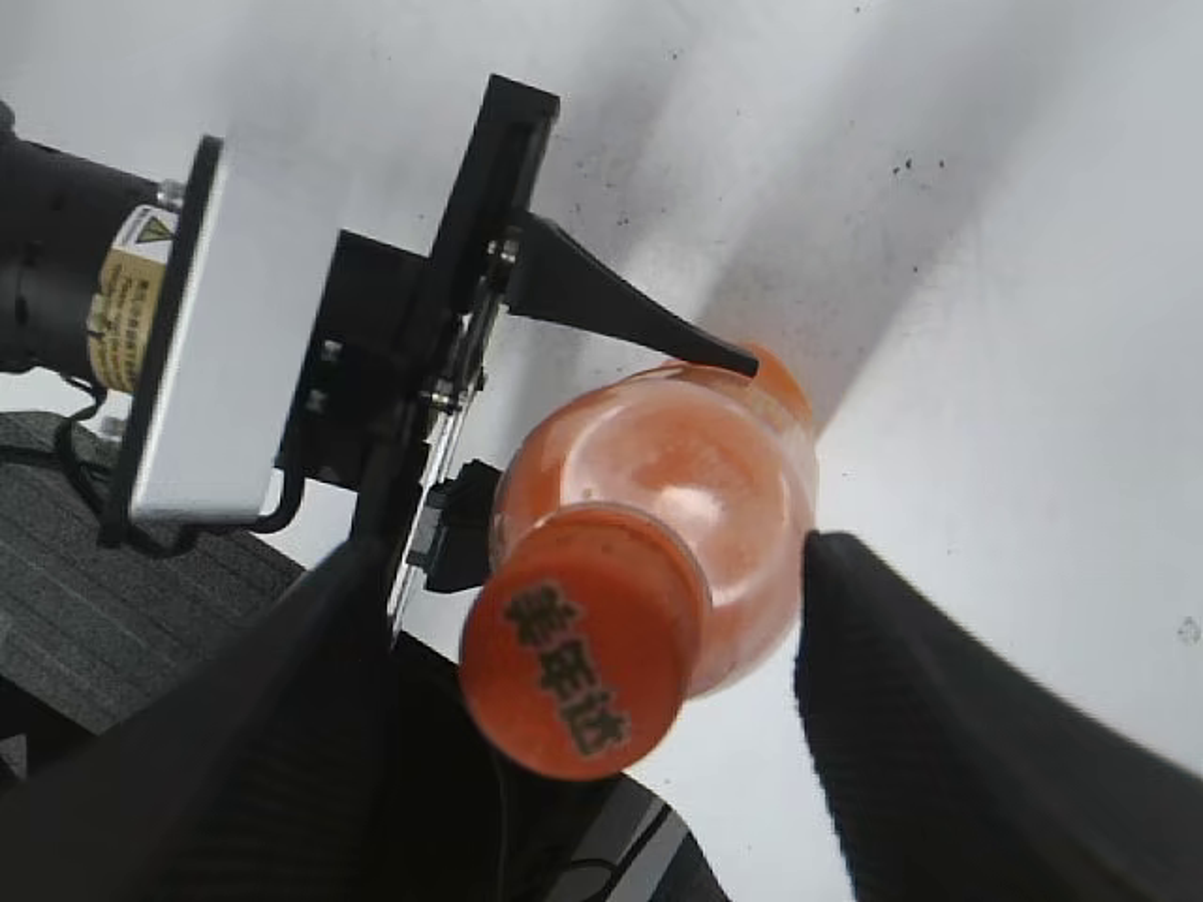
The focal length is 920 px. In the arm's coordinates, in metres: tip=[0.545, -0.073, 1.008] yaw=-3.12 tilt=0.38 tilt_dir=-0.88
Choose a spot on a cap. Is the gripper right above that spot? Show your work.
Cap: pixel (579, 649)
Going straight down, the gripper lands at: (597, 609)
Offset right in the image ≈ -0.001 m
Offset up in the image ≈ -0.003 m
Image right, in the arm's axes = (cos(yaw), sin(yaw)) = (cos(-3.12), sin(-3.12)) = (-1.000, -0.022)
Image up, in the arm's axes = (-sin(yaw), cos(yaw)) = (0.022, -1.000)
Move = offset right * image right + offset up * image up = -0.001 * (-1.000, -0.022) + (-0.003) * (0.022, -1.000) = (0.001, 0.003) m
Target = tip + move = (0.545, -0.073) + (0.001, 0.003) = (0.546, -0.070) m
Distance to move = sqrt(0.001^2 + 0.003^2) = 0.003 m
Lined up (within 0.02 m)? 0.003 < 0.02, so yes
